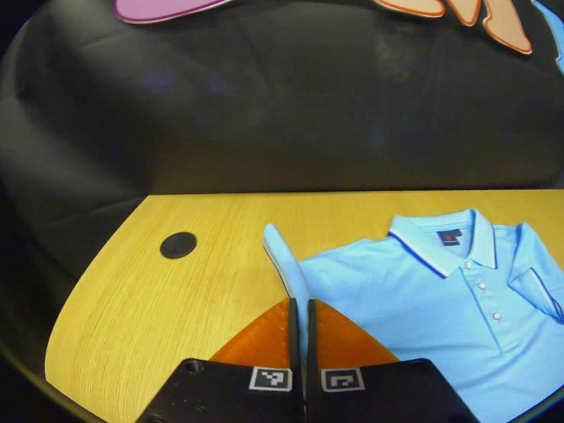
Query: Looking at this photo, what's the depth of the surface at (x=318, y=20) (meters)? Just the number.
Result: 0.202
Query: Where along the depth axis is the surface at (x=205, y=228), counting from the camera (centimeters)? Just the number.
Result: 33.1
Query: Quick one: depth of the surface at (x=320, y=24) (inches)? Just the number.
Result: 8.1
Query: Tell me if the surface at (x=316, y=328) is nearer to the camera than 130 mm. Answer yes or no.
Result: yes
